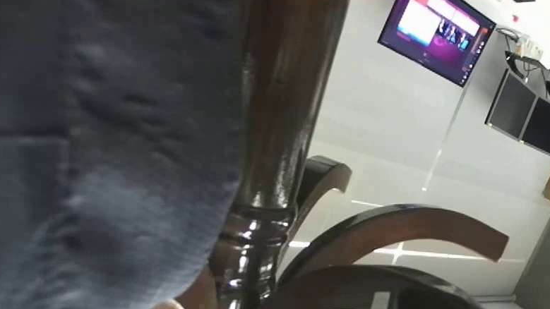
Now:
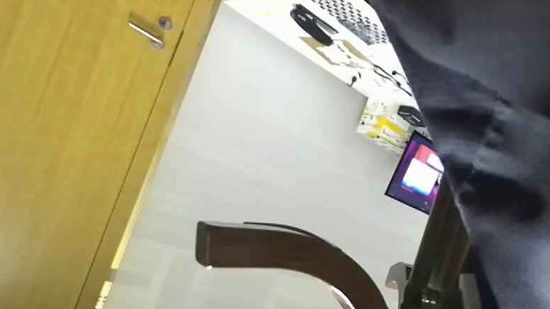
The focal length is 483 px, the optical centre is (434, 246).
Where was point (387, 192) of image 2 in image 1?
[380, 40]
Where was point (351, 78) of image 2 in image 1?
out of view
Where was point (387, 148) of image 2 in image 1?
out of view
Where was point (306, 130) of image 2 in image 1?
out of view
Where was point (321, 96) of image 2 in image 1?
out of view
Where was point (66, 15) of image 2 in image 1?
out of view
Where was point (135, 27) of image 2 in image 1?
out of view
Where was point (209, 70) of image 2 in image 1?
out of view
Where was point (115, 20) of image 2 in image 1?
out of view
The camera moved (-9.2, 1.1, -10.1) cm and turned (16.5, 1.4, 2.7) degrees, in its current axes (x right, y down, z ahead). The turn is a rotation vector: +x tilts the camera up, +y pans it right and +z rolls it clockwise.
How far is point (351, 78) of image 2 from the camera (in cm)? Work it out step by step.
Match in image 1: out of view, so can't triangulate
Estimated depth ≈ 227.5 cm
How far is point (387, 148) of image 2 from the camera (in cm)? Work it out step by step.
Match in image 1: out of view, so can't triangulate
Estimated depth ≈ 267.3 cm
